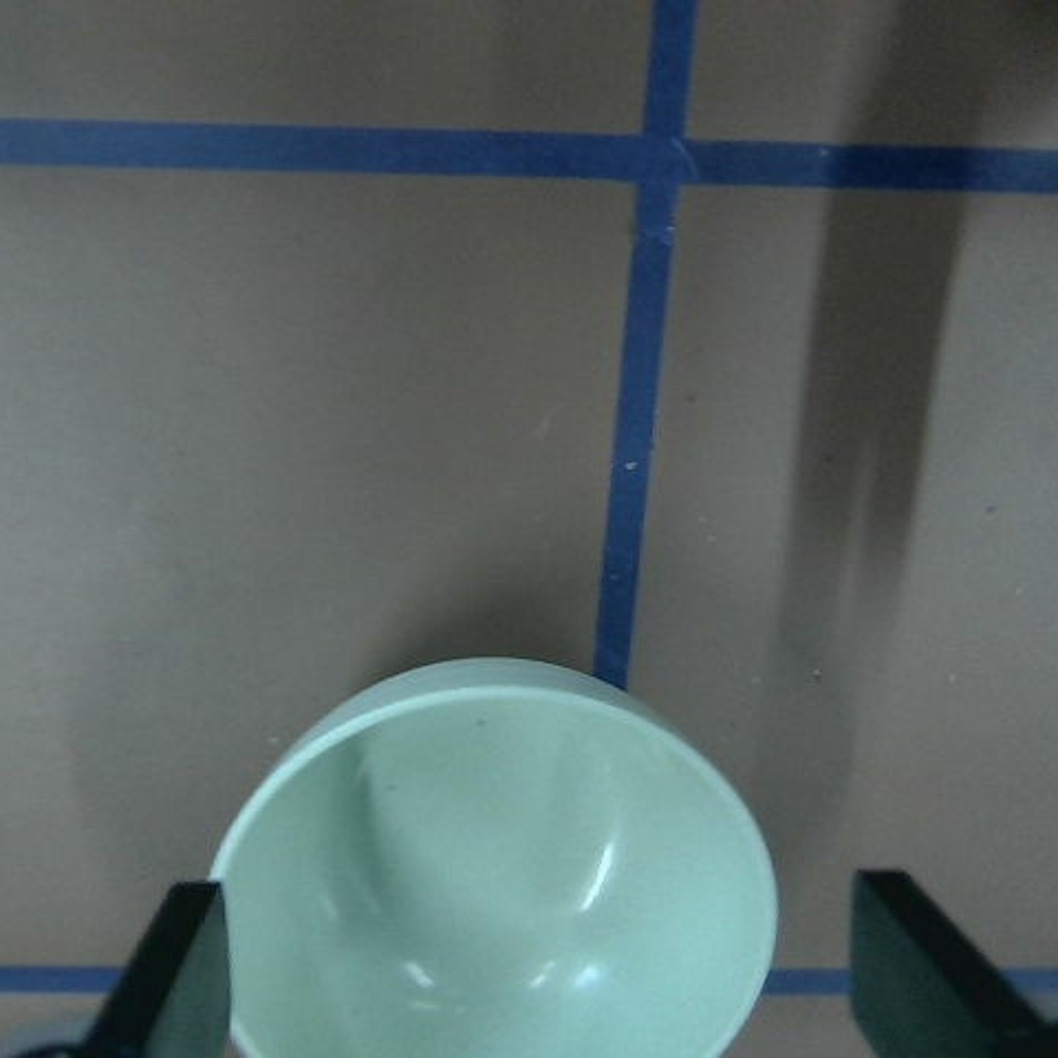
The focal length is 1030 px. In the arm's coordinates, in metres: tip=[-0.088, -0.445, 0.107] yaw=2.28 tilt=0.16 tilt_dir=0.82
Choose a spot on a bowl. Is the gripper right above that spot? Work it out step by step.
Bowl: at (492, 865)
Where the gripper would land: (492, 628)
Offset right in the image ≈ -0.001 m
Offset up in the image ≈ -0.072 m
Image right, in the arm's axes = (cos(yaw), sin(yaw)) = (cos(2.28), sin(2.28)) = (-0.651, 0.759)
Image up, in the arm's axes = (-sin(yaw), cos(yaw)) = (-0.759, -0.651)
Move = offset right × image right + offset up × image up = -0.001 × (-0.651, 0.759) + (-0.072) × (-0.759, -0.651) = (0.055, 0.046) m
Target = tip + move = (-0.088, -0.445) + (0.055, 0.046) = (-0.033, -0.399) m
Distance to move = √(0.055² + 0.046²) = 0.072 m
Lined up (within 0.02 m)? 0.072 ≥ 0.02, so no
